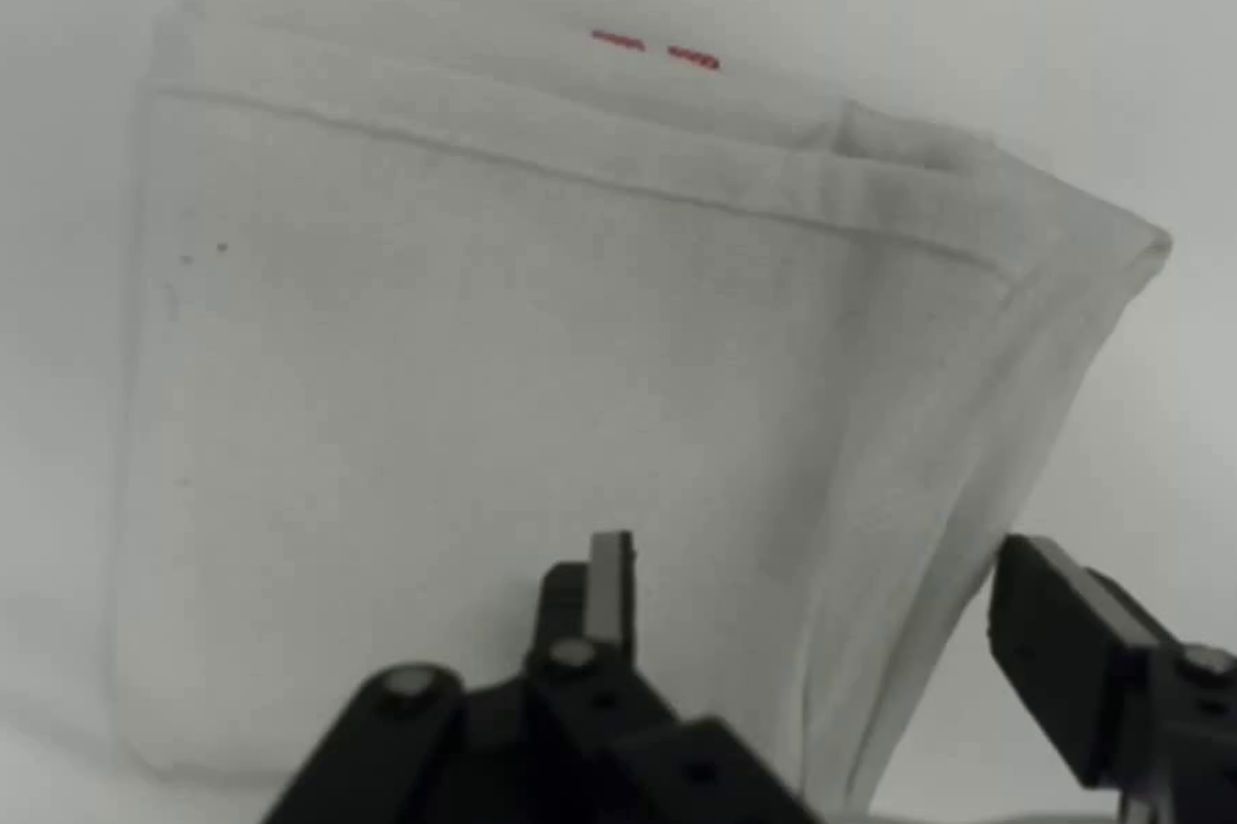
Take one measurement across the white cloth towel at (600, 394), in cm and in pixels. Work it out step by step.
Physical size ≈ 17.4 cm
Edges: (135, 367), (1058, 421)
Size in the image = sqrt((1058 - 135)^2 + (421 - 367)^2) = 925 px
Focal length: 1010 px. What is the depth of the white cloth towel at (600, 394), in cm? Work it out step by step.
Depth = focal length * physical size / size in the image = 1010 * 17.4 / 925 = 19.0 cm
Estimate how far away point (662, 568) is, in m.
0.207
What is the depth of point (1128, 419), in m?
0.243
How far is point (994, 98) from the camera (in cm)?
21.0
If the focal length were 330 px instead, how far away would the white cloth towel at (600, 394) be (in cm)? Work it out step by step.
Depth = focal length * physical size / size in the image = 330 * 17.4 / 925 = 6.2 cm
